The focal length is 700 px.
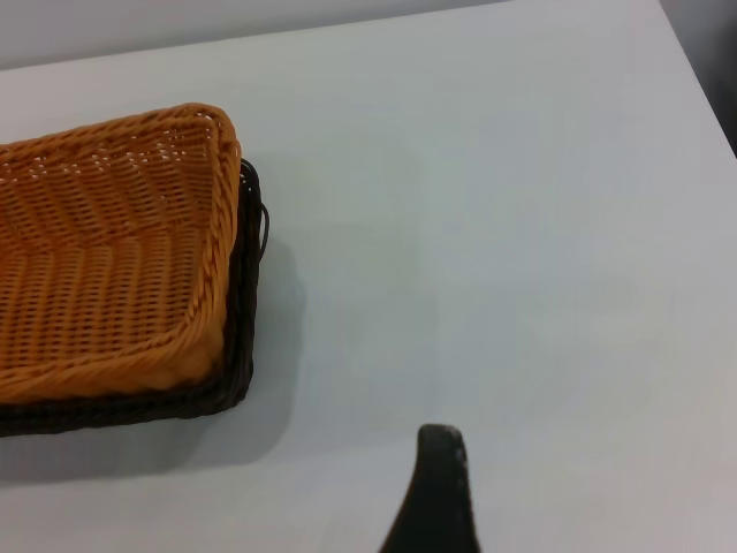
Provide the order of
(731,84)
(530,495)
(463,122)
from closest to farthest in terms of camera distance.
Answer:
(530,495) < (463,122) < (731,84)

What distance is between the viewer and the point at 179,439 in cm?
49.5

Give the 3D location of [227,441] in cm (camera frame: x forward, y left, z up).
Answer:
(49.1, 9.4, -11.1)

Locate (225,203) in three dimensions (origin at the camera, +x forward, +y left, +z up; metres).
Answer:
(0.432, 0.085, 0.049)

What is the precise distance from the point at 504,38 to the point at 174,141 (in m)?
0.339

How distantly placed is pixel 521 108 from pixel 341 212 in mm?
187

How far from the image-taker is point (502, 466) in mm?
463

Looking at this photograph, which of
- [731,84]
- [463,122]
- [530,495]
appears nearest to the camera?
[530,495]

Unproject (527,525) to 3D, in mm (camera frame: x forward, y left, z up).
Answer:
(443, -104, -153)

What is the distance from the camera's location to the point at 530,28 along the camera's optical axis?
2.205 feet

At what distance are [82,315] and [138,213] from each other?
0.298 feet

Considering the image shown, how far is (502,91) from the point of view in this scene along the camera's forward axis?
63.3 centimetres

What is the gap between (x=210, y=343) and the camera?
0.396 metres

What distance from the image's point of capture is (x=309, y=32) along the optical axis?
0.702 metres

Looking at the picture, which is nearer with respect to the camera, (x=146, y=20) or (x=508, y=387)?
(x=508, y=387)

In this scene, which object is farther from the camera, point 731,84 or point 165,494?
point 731,84

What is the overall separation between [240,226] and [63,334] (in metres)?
0.180

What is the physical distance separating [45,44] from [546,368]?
0.613m

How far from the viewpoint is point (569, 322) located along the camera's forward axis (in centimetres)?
51.1

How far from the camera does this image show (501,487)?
0.456 m

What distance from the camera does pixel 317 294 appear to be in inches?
21.43

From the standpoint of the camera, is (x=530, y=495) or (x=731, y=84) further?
(x=731, y=84)

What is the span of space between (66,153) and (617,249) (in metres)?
0.421
